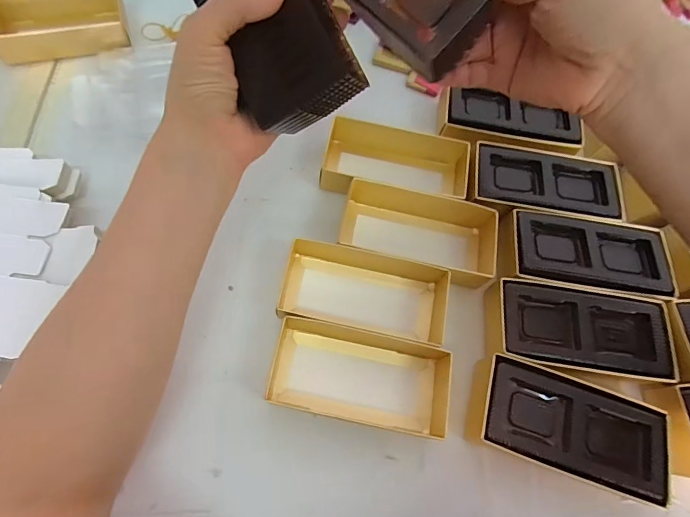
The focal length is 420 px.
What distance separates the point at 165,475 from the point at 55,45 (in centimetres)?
37.9

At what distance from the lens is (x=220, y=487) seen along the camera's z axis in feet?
0.865

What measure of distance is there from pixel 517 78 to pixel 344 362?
0.216m

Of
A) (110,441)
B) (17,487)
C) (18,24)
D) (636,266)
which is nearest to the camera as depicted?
(17,487)

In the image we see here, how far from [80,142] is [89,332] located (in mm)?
217

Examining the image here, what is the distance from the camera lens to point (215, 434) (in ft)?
0.905

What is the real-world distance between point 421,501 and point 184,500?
151 millimetres

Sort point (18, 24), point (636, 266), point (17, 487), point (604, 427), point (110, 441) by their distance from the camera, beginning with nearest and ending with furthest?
1. point (17, 487)
2. point (110, 441)
3. point (604, 427)
4. point (636, 266)
5. point (18, 24)

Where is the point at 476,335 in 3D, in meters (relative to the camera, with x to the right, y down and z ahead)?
(0.096, 0.057, 0.323)

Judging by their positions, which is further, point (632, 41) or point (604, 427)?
point (604, 427)

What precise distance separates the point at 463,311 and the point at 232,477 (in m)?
0.200

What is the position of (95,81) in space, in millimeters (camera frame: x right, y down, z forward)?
(-223, -158, 360)

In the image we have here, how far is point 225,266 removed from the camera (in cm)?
31.9

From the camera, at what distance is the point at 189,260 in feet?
0.802

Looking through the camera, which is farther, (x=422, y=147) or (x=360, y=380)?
(x=422, y=147)

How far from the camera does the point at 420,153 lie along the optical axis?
373 millimetres

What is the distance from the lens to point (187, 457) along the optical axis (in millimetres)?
268

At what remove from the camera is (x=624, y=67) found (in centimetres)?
21.8

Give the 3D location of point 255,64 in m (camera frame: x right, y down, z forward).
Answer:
(-0.051, -0.109, 0.233)

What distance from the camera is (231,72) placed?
0.231 meters

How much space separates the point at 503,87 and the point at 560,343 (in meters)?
0.176

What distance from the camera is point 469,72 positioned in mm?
282

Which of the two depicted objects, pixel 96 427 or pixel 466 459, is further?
pixel 466 459
